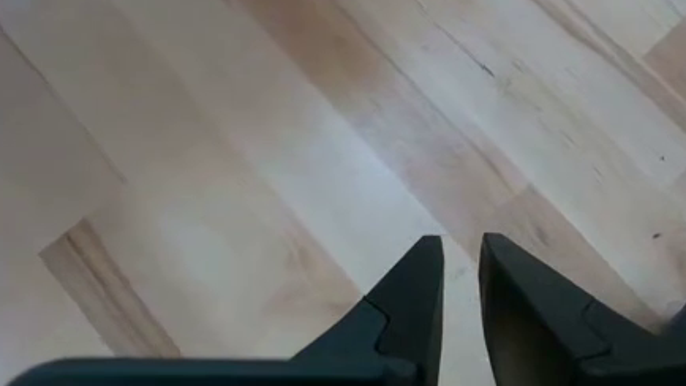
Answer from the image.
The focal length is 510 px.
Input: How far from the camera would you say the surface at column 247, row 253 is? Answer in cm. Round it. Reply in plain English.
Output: 23 centimetres.
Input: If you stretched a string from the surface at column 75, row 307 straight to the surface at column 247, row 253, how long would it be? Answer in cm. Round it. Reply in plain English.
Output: Looks like 7 centimetres.
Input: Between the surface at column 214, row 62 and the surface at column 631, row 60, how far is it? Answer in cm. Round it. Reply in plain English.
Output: They're about 21 centimetres apart.
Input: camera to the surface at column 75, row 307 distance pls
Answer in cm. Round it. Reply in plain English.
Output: 23 centimetres.
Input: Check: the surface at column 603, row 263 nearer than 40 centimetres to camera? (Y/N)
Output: Y
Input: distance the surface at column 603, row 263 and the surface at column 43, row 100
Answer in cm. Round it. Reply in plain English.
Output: About 26 centimetres, straight-line.
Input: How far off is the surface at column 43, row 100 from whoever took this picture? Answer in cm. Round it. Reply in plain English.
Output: It's 25 centimetres away.
